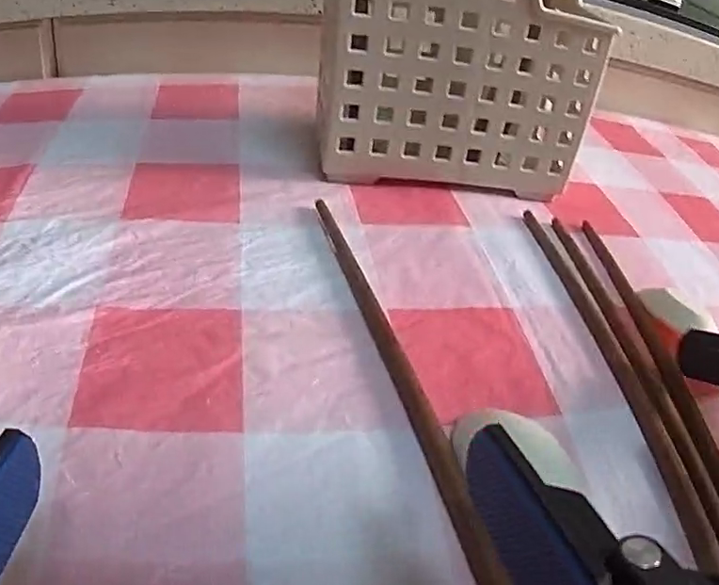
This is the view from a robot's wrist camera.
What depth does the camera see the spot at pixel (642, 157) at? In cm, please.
41 cm
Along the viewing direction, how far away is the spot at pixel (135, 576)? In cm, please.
13 cm
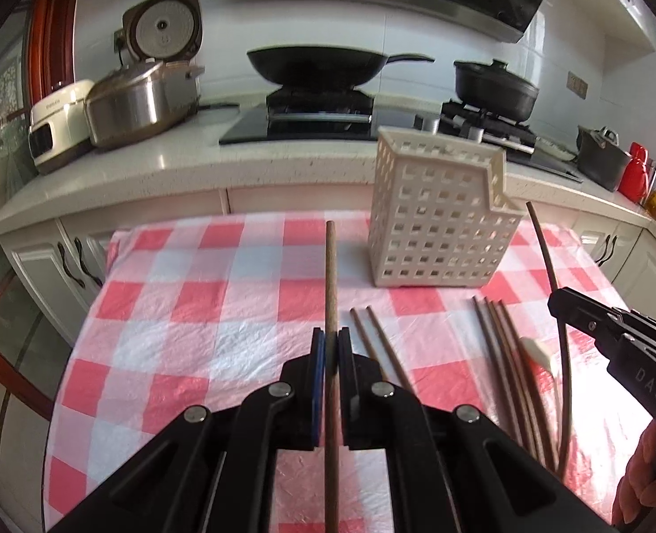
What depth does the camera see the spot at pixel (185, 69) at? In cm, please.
48 cm
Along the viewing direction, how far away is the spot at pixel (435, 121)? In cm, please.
40 cm
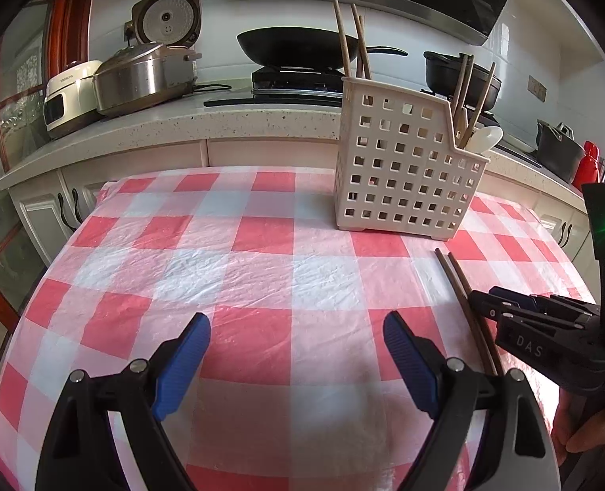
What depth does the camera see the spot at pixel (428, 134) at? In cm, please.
17 cm
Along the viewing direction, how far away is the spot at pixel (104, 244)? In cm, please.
21 cm
